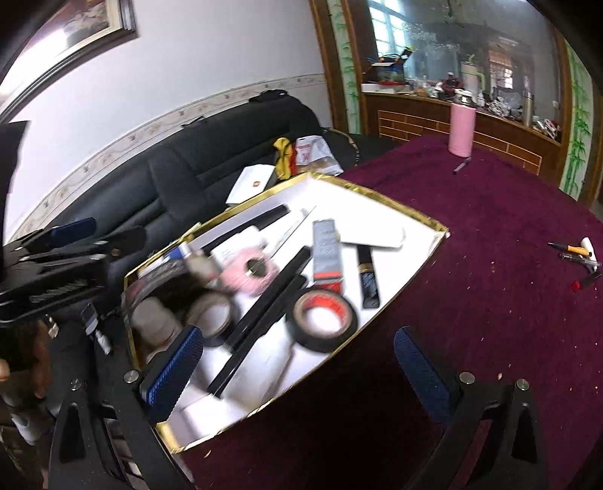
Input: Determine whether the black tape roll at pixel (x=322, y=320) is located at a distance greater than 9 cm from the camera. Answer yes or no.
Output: Yes
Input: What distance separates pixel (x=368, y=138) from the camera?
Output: About 118.3 cm
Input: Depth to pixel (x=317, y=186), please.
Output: About 34.3 cm
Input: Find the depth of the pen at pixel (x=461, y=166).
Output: About 39.2 cm
